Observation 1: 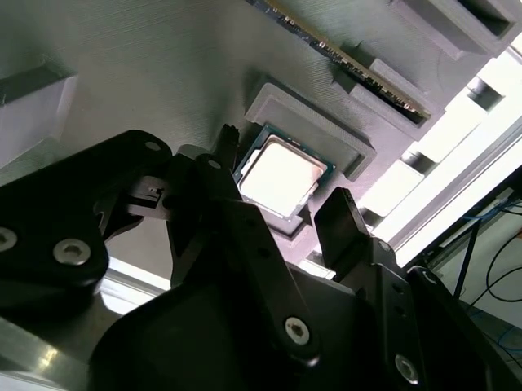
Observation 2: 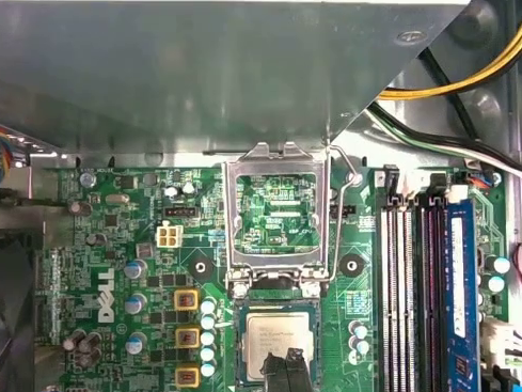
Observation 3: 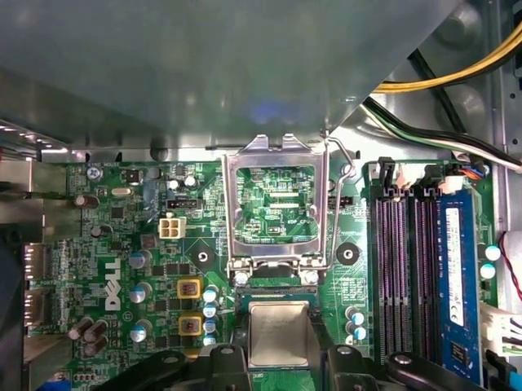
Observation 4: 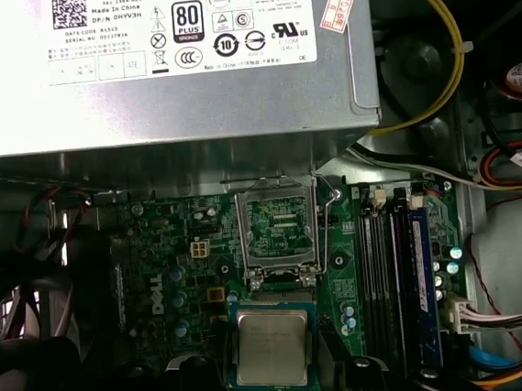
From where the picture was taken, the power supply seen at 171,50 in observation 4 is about 10.1 centimetres away.
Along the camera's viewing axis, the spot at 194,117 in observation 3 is 12.2 centimetres out.
